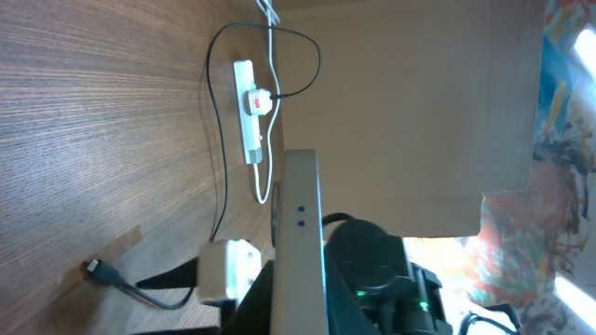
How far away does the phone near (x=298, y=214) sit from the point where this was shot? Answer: 8.8 centimetres
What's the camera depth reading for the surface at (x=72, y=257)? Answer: 21.5 centimetres
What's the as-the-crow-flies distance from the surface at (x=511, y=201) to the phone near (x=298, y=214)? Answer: 302.0 centimetres
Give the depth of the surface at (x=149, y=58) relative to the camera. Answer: 31.3 centimetres
